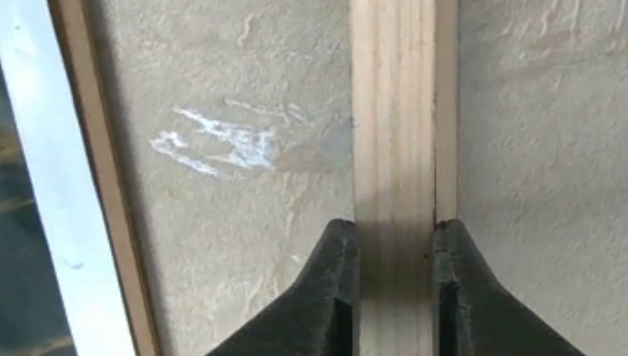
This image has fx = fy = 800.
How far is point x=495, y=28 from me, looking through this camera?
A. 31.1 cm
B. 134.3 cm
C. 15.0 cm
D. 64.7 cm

C

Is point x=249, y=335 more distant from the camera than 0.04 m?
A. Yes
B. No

A

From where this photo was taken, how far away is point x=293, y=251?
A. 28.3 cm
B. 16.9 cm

B

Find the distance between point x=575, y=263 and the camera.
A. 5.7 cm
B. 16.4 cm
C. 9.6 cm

B

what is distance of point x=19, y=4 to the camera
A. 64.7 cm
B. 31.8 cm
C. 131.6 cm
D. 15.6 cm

D

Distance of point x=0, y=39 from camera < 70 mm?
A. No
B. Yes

A

